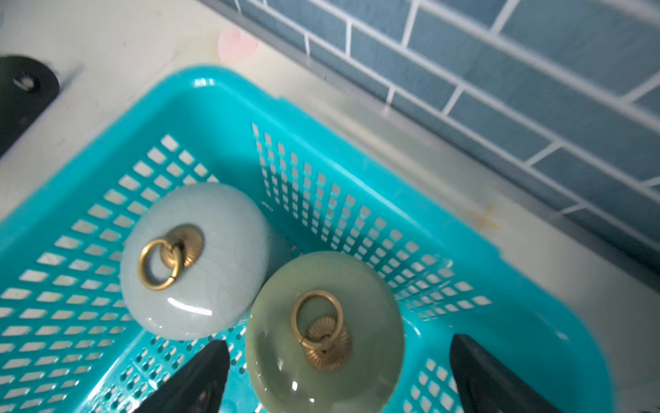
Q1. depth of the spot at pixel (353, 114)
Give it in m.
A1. The distance from the camera to the spot at pixel (353, 114) is 0.262m.

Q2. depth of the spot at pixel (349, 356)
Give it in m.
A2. The distance from the camera to the spot at pixel (349, 356) is 0.107m.

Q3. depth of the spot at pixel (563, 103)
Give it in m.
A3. The distance from the camera to the spot at pixel (563, 103) is 0.171m.

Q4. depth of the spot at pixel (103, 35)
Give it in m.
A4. The distance from the camera to the spot at pixel (103, 35) is 0.300m.

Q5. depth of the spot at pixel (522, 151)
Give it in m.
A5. The distance from the camera to the spot at pixel (522, 151) is 0.217m.

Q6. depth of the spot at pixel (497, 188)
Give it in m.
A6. The distance from the camera to the spot at pixel (497, 188) is 0.244m.

